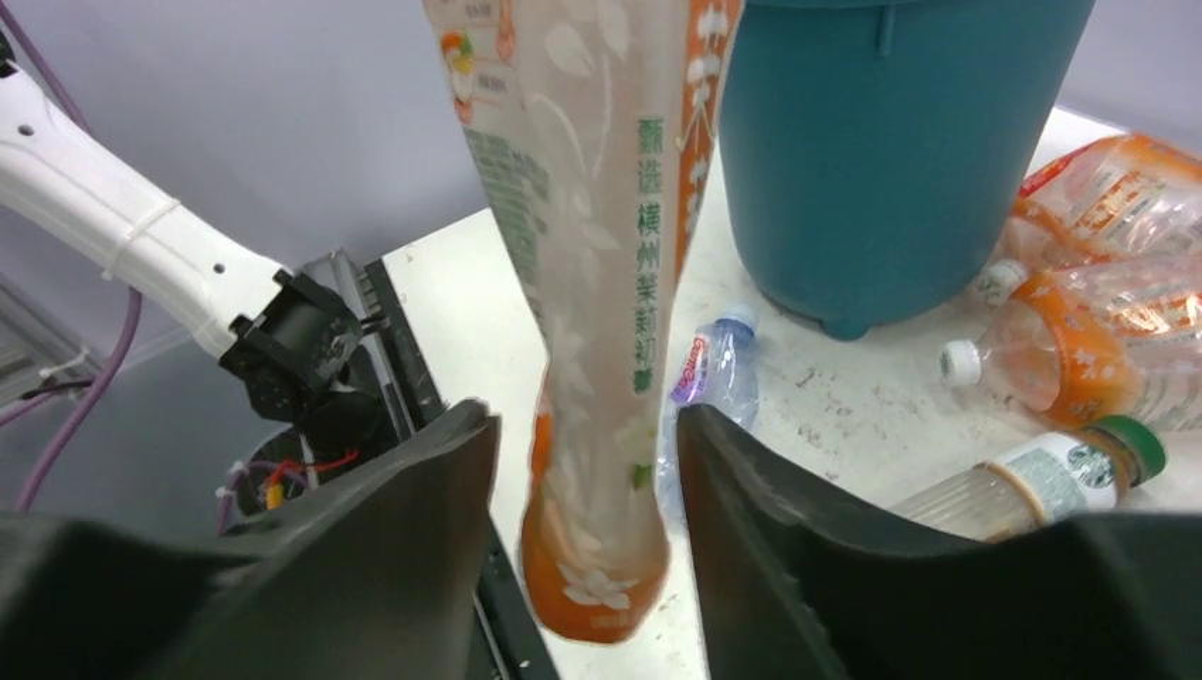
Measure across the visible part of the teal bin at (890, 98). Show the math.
Actual size ~ 19.2 cm
Edge pixels: (725, 170), (1024, 170)
Size in the image = 1024 - 725 = 299 px
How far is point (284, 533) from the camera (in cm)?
6.9
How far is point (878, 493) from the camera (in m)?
0.398
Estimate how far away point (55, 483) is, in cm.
55.7
